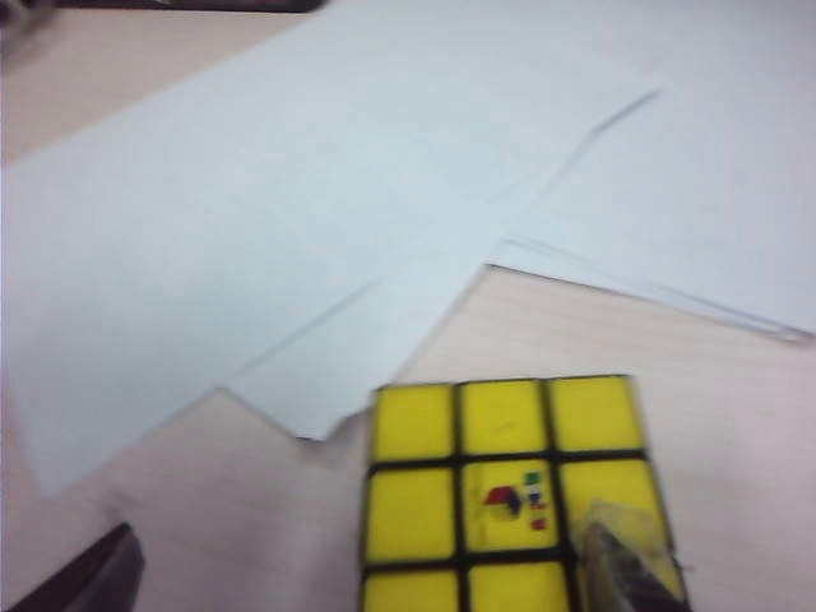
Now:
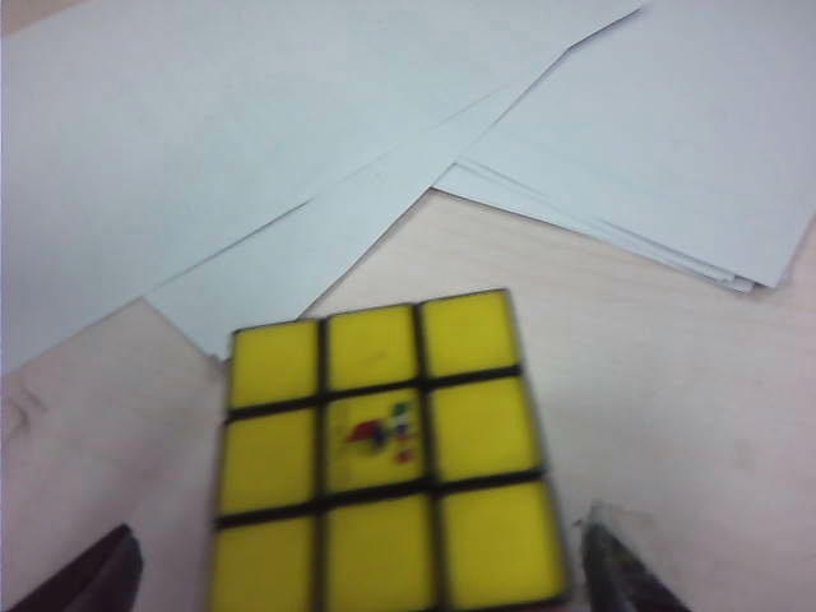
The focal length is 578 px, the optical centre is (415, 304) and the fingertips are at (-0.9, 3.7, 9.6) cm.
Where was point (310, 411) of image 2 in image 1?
[448, 471]
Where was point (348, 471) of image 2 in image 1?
[486, 532]
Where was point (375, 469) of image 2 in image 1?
[511, 534]
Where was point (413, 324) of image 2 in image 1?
[542, 398]
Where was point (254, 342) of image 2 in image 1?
[394, 400]
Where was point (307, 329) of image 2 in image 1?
[443, 393]
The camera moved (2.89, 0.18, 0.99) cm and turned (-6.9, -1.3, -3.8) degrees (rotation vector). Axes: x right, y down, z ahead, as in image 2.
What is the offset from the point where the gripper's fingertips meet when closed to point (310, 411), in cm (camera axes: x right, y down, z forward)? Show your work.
In image 1: (448, 471)
Lens distortion: small
Corrected for the turn = (448, 471) rotated by (6.9, 1.3, 3.8) degrees = (452, 400)
Disparity in x = 452 - 310 = 142 px
Pixels from centre = 452 - 415 = 37 px
Depth = (focal length * move right - pixels from centre * move ahead) / disparity = (578 * 2.89 - 37 * 0.99) / 142 = (1670.42 - 36.63) / 142 = 1633.79 / 142 = 11.5 cm
Right of the camera = (x - centre x) * depth / focal length = (310 - 415) * 11.5 / 578 = -2.1 cm
Down from the camera = (y - centre y) * depth / focal length = (411 - 304) * 11.5 / 578 = 2.1 cm
From the fingertips = (right, down, depth) - fingertips = (-2.1, 2.1, 11.5) - (-0.9, 3.7, 9.6) = (-1.2, -1.6, 1.9) cm
Between the fingers? no
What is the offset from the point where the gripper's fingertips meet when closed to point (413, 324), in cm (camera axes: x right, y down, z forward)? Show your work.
In image 1: (542, 398)
Lens distortion: small
Corrected for the turn = (542, 398) rotated by (6.9, 1.3, 3.8) degrees = (550, 336)
Disparity in x = 550 - 413 = 137 px
Pixels from centre = 550 - 415 = 135 px
Depth = (focal length * move right - pixels from centre * move ahead) / disparity = (578 * 2.89 - 135 * 0.99) / 137 = (1670.42 - 133.65) / 137 = 1536.77 / 137 = 11.2 cm
Right of the camera = (x - centre x) * depth / focal length = (413 - 415) * 11.2 / 578 = 0.0 cm
Down from the camera = (y - centre y) * depth / focal length = (324 - 304) * 11.2 / 578 = 0.4 cm
From the fingertips = (right, down, depth) - fingertips = (0.0, 0.4, 11.2) - (-0.9, 3.7, 9.6) = (0.9, -3.3, 1.6) cm
Between the fingers? no
